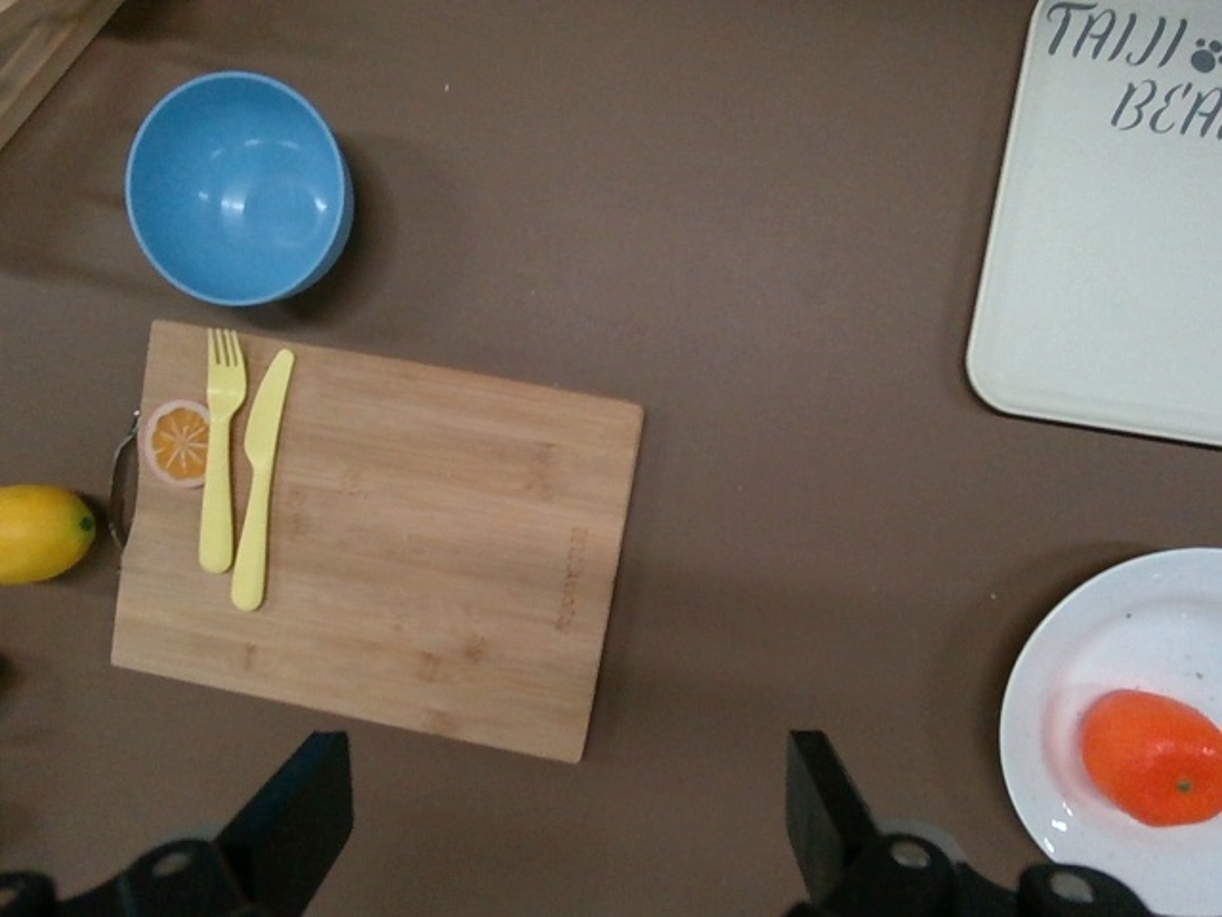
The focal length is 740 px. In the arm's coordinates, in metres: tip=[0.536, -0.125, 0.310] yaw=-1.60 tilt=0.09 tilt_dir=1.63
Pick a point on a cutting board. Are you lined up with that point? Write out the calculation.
Cutting board: at (451, 505)
Going straight down, the gripper lands at: (644, 515)
Offset right in the picture ≈ -0.123 m
Offset up in the picture ≈ 0.010 m
Picture right, in the arm's axes = (cos(yaw), sin(yaw)) = (cos(-1.60), sin(-1.60)) = (-0.029, -1.000)
Picture up, in the arm's axes = (-sin(yaw), cos(yaw)) = (1.000, -0.029)
Move = offset right * picture right + offset up * picture up = -0.123 * (-0.029, -1.000) + 0.010 * (1.000, -0.029) = (0.014, 0.123) m
Target = tip + move = (0.536, -0.125) + (0.014, 0.123) = (0.550, -0.002) m
Distance to move = sqrt(0.014^2 + 0.123^2) = 0.124 m
Lined up (within 0.02 m)? 0.124 >= 0.02, so no
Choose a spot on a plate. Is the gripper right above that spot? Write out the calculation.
Plate: at (1138, 625)
Going straight down, the gripper lands at: (644, 515)
Offset right in the picture ≈ 0.307 m
Offset up in the picture ≈ -0.072 m
Picture right, in the arm's axes = (cos(yaw), sin(yaw)) = (cos(-1.60), sin(-1.60)) = (-0.029, -1.000)
Picture up, in the arm's axes = (-sin(yaw), cos(yaw)) = (1.000, -0.029)
Move = offset right * picture right + offset up * picture up = 0.307 * (-0.029, -1.000) + (-0.072) * (1.000, -0.029) = (-0.081, -0.305) m
Target = tip + move = (0.536, -0.125) + (-0.081, -0.305) = (0.455, -0.430) m
Distance to move = sqrt((-0.081)^2 + (-0.305)^2) = 0.316 m
Lined up (within 0.02 m)? 0.316 >= 0.02, so no
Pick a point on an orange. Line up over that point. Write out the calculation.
Orange: at (1152, 749)
Going straight down, the gripper lands at: (644, 515)
Offset right in the picture ≈ 0.286 m
Offset up in the picture ≈ -0.127 m
Picture right, in the arm's axes = (cos(yaw), sin(yaw)) = (cos(-1.60), sin(-1.60)) = (-0.029, -1.000)
Picture up, in the arm's axes = (-sin(yaw), cos(yaw)) = (1.000, -0.029)
Move = offset right * picture right + offset up * picture up = 0.286 * (-0.029, -1.000) + (-0.127) * (1.000, -0.029) = (-0.135, -0.282) m
Target = tip + move = (0.536, -0.125) + (-0.135, -0.282) = (0.401, -0.407) m
Distance to move = sqrt((-0.135)^2 + (-0.282)^2) = 0.313 m
Lined up before the move (within 0.02 m)? 0.313 >= 0.02, so no
